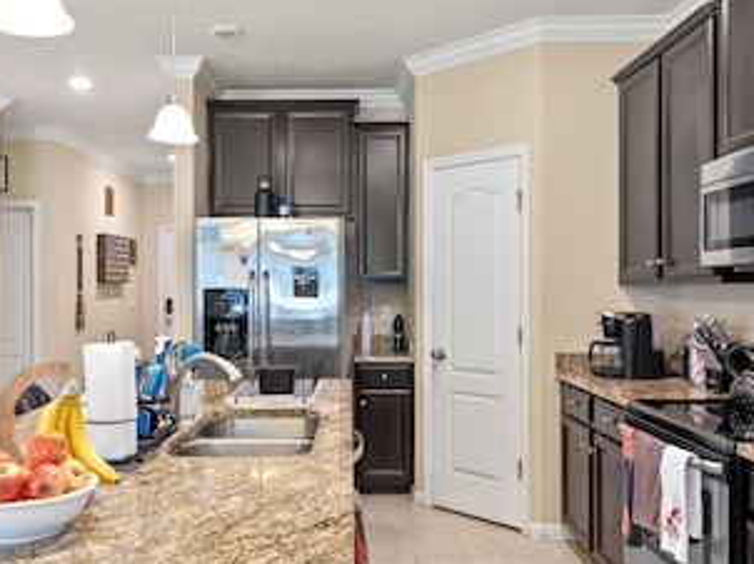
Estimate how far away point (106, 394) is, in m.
1.840
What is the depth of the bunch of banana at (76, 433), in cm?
161.5
